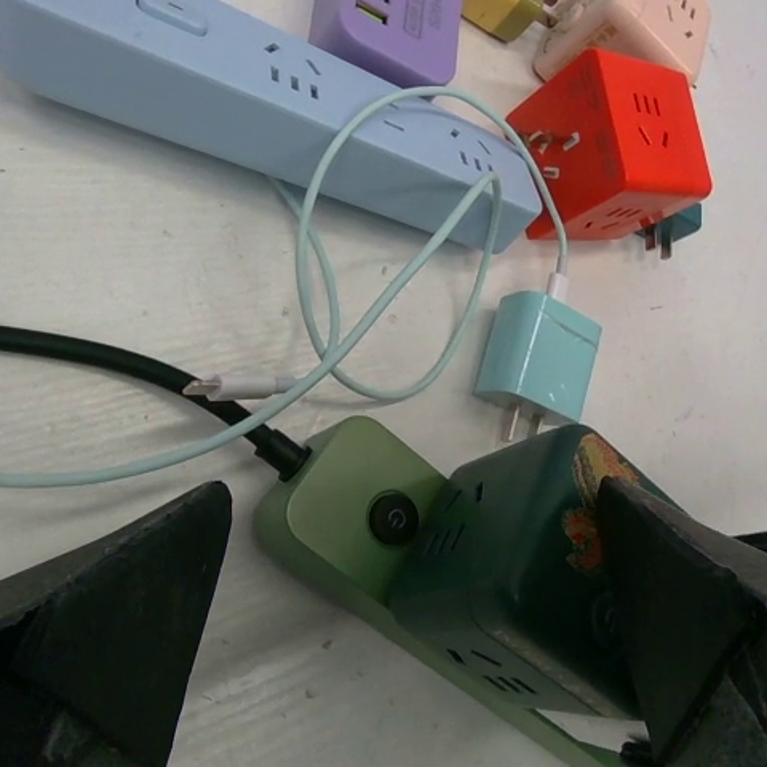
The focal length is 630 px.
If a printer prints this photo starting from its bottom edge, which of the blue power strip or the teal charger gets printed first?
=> The teal charger
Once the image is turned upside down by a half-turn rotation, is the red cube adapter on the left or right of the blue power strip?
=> Left
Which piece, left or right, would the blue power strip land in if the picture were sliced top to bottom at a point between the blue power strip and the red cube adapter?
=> Left
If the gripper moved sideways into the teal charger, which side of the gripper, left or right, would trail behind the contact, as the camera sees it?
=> Left
